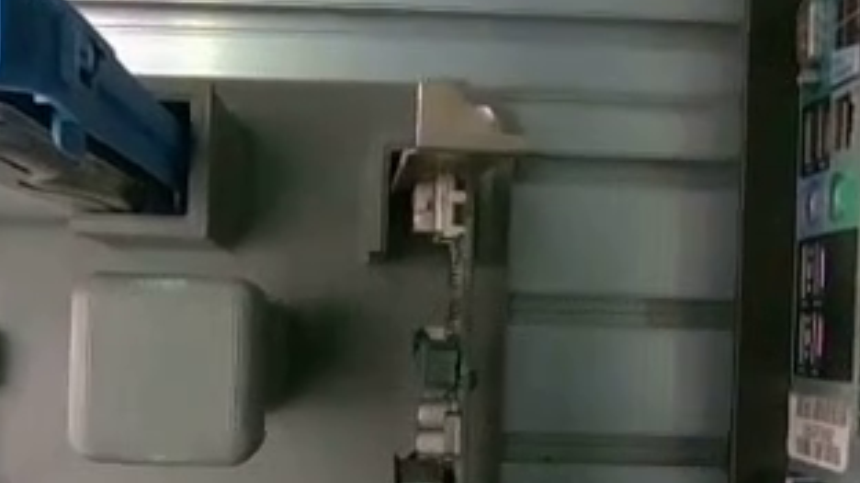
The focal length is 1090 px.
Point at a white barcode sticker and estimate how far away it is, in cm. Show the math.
Pixel: (822, 423)
Opposite edges: (820, 396), (820, 467)
Span in pixels = 467 − 396 = 71 px
Actual span ≈ 1.8 cm
Depth = focal length × actual span ÷ span in pixels = 1090 × 1.8 ÷ 71 = 27.6 cm
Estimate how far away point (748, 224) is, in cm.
29.3
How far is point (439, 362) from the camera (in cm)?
23.6
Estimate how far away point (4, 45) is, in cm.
14.4
